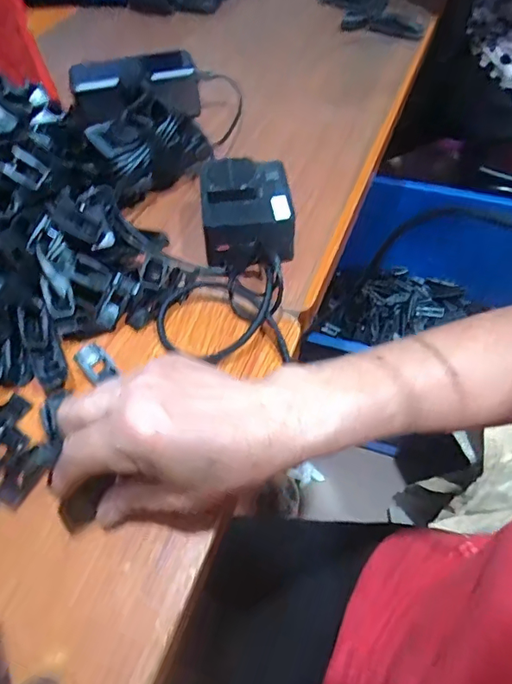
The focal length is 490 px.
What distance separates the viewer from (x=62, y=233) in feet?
1.223

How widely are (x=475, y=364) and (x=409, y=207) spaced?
0.733m

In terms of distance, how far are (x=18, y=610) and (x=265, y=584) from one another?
0.209m

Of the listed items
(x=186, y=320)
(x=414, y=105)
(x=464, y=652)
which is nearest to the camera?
(x=464, y=652)

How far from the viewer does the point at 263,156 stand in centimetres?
73.2

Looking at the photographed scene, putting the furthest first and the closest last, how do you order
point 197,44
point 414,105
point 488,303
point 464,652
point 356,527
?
point 488,303 → point 414,105 → point 197,44 → point 356,527 → point 464,652

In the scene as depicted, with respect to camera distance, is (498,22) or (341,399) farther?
(498,22)

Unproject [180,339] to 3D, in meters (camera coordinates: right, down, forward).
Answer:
(-0.056, -0.002, 0.361)

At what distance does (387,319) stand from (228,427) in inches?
32.42

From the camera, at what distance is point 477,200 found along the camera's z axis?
0.916 m

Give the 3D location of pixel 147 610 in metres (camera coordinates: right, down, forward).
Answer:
(-0.057, 0.142, 0.259)

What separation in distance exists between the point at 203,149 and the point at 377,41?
0.374 metres

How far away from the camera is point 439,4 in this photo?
0.861 metres

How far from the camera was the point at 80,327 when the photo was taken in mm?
357

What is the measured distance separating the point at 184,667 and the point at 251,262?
31.5cm

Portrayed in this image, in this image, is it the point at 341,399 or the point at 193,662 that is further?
the point at 193,662

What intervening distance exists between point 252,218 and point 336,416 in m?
0.181

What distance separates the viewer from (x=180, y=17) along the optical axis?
0.746m

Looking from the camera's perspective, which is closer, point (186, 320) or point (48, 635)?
point (48, 635)

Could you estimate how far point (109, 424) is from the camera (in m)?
0.241

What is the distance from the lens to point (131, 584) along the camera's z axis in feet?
0.878

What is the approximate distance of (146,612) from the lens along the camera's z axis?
25.9 centimetres

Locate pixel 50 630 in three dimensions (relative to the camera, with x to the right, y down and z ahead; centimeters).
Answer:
(-10.7, 15.0, 25.4)
